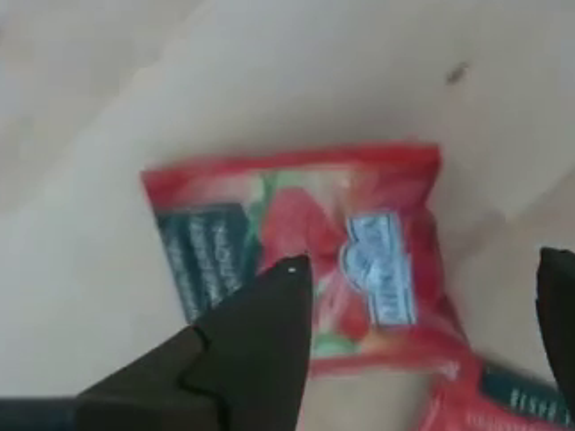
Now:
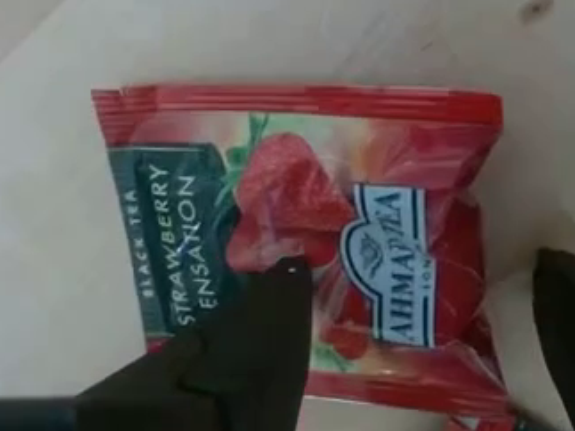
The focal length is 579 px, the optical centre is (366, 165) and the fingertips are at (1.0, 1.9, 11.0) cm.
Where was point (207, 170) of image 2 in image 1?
[235, 222]
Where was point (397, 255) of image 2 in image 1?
[381, 262]
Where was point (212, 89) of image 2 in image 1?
[231, 161]
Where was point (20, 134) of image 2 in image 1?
[79, 210]
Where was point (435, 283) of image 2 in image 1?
[411, 278]
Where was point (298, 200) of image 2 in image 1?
[305, 234]
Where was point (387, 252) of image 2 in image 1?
[373, 260]
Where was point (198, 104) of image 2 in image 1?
[221, 173]
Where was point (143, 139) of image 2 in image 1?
[183, 203]
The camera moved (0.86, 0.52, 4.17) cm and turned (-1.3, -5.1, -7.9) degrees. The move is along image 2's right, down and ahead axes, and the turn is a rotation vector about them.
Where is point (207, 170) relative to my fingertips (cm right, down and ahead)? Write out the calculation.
Match in image 1: (235, 222)
Lens distortion: small
Corrected for the turn = (235, 222) rotated by (1.3, 5.1, 7.9) degrees = (283, 193)
Disparity in x = 283 − 207 = 76 px
Pixels from centre = 283 − 366 = -83 px
Depth = (focal length × move right − pixels from centre × move ahead) ÷ disparity = (579 × 0.86 − (-83) × 4.17) ÷ 76 = (497.94 − (-346.11)) ÷ 76 = 844.05 ÷ 76 = 11.1 cm
Right of the camera = (x − centre x) × depth ÷ focal length = (207 − 366) × 11.1 ÷ 579 = -3.0 cm
Down from the camera = (y − centre y) × depth ÷ focal length = (170 − 165) × 11.1 ÷ 579 = 0.1 cm
From the fingertips = (right, down, depth) − fingertips = (-3.0, 0.1, 11.1) − (1.0, 1.9, 11.0) = (-4.0, -1.8, 0.1) cm
Between the fingers? maybe
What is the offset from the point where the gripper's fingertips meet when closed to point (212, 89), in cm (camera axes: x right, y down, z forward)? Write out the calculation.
Match in image 1: (231, 161)
Lens distortion: small
Corrected for the turn = (231, 161) rotated by (1.3, 5.1, 7.9) degrees = (287, 133)
Disparity in x = 287 − 212 = 75 px
Pixels from centre = 287 − 366 = -79 px
Depth = (focal length × move right − pixels from centre × move ahead) ÷ disparity = (579 × 0.86 − (-79) × 4.17) ÷ 75 = (497.94 − (-329.43)) ÷ 75 = 827.37 ÷ 75 = 11.0 cm
Right of the camera = (x − centre x) × depth ÷ focal length = (212 − 366) × 11.0 ÷ 579 = -2.9 cm
Down from the camera = (y − centre y) × depth ÷ focal length = (89 − 165) × 11.0 ÷ 579 = -1.4 cm
From the fingertips = (right, down, depth) − fingertips = (-2.9, -1.4, 11.0) − (1.0, 1.9, 11.0) = (-3.9, -3.3, 0.0) cm
Between the fingers? no
